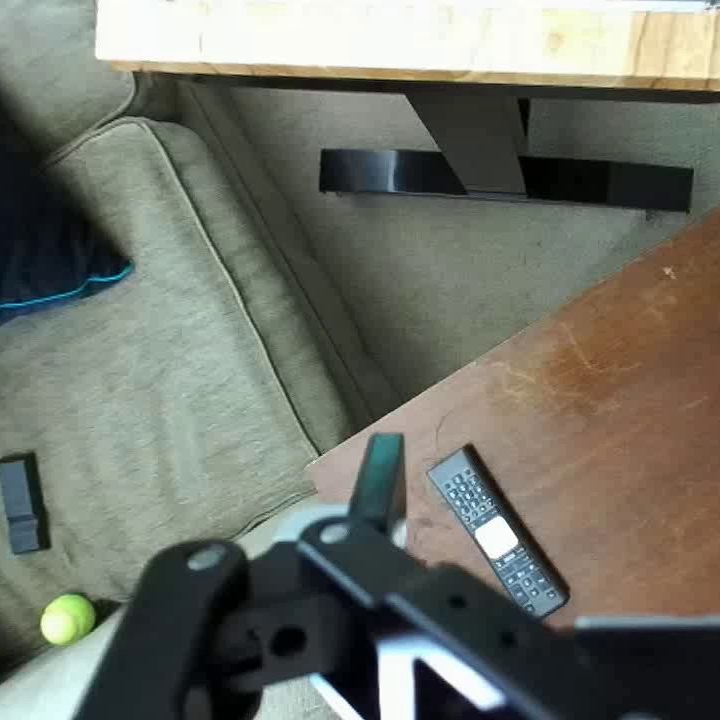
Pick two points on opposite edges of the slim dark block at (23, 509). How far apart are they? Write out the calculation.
True size ≈ 12.8 cm
Edges: (13, 454), (32, 552)
Size in pixels = √((32 − 13)² + (552 − 454)²) = 100 px
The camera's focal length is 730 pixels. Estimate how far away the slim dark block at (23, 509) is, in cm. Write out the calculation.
Depth = focal length × true size / size in pixels = 730 × 12.8 / 100 = 93.4 cm
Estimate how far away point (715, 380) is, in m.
0.730
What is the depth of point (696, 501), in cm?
73.7
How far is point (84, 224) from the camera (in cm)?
91.1
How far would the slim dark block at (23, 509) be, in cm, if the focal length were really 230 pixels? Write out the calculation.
Depth = focal length × true size / size in pixels = 230 × 12.8 / 100 = 29.4 cm
